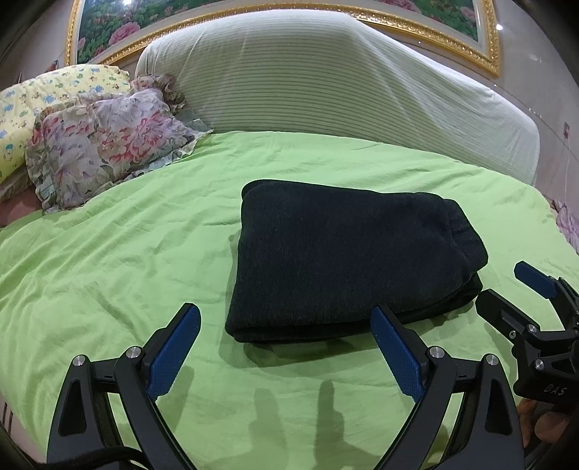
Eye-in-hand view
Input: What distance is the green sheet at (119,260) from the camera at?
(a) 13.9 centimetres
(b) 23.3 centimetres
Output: b
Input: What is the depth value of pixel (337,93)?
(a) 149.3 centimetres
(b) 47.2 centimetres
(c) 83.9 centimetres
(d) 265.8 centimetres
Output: b
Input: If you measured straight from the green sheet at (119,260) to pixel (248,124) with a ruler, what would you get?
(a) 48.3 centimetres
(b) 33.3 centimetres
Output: a
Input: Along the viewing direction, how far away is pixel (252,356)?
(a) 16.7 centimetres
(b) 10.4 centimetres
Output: a
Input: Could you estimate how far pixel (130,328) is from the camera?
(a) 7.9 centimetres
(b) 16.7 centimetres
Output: b
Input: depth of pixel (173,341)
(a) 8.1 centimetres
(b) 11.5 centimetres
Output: a
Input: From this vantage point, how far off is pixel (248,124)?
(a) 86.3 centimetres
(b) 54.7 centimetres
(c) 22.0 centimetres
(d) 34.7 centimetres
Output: b
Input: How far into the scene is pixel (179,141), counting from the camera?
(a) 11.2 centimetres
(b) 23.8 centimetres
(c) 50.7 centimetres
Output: c
